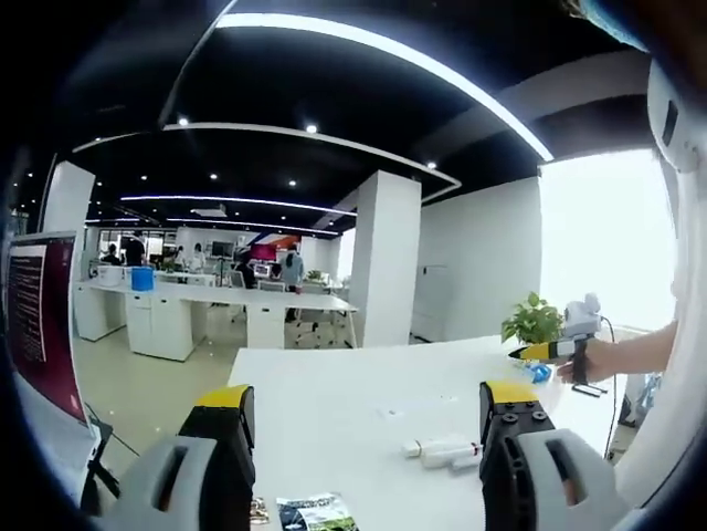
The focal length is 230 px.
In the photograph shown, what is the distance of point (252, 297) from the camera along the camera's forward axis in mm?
2519

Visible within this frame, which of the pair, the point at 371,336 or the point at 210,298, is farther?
the point at 371,336

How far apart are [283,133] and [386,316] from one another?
259.9 cm

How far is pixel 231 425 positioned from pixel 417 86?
2.300 m

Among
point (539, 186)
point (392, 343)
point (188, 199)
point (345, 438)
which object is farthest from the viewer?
point (188, 199)

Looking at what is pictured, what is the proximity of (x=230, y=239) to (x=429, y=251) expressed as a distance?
446.2 cm

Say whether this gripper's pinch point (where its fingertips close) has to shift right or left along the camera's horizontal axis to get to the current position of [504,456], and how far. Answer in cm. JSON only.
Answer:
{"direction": "right", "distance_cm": 4.8}

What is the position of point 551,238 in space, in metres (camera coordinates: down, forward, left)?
(-0.463, 1.925, -2.063)

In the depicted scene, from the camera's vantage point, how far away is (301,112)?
1909 mm

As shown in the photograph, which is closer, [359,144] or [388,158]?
[359,144]

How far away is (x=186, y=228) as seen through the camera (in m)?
4.375

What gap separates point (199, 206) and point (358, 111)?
4390 mm

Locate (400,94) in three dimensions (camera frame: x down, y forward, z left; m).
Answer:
(-1.690, 1.612, -0.331)

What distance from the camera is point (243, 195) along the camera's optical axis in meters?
4.106

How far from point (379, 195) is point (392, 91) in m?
1.401

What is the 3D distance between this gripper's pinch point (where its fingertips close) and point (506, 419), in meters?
0.082

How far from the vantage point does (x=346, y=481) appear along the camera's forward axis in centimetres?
32.5

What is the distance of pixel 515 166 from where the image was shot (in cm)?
230.1

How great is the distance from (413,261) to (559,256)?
1877mm

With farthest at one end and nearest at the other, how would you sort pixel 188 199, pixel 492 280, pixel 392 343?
pixel 188 199 > pixel 392 343 > pixel 492 280

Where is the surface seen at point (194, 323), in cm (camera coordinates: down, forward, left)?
(53.2, 230.8, 209.3)

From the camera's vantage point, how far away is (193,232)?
4.474 meters

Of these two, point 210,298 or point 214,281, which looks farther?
point 214,281

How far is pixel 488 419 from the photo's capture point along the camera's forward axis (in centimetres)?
7.5

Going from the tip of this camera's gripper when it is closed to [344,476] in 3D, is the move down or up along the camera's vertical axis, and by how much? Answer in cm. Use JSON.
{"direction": "down", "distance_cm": 33.6}

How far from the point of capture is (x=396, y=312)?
9.889 feet

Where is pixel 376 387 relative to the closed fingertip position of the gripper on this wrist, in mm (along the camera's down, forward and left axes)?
(323, 633, -45)
